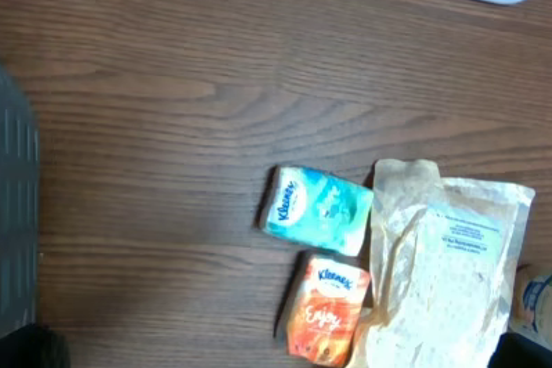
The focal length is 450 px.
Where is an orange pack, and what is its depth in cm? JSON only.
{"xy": [323, 310], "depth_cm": 33.2}
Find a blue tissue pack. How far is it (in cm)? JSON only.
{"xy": [317, 208], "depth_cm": 32.7}
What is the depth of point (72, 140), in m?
0.321
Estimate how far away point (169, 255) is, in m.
0.335
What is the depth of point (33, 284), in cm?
29.3
